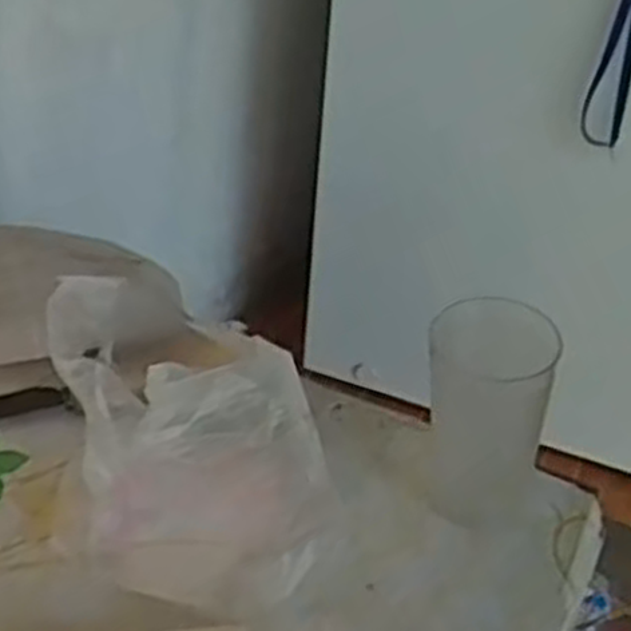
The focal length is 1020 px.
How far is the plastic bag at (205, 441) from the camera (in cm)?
59.2
